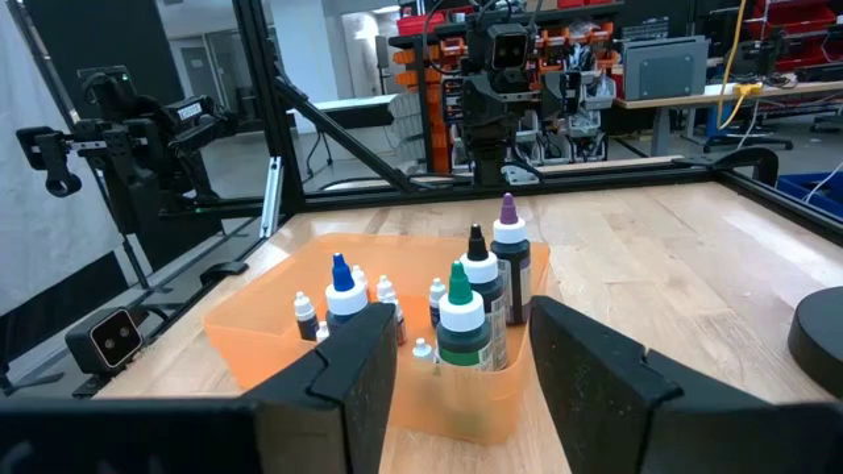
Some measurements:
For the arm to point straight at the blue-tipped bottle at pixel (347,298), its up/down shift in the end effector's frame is 3.4 inches down.
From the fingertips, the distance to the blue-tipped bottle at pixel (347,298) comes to 7.8 inches.
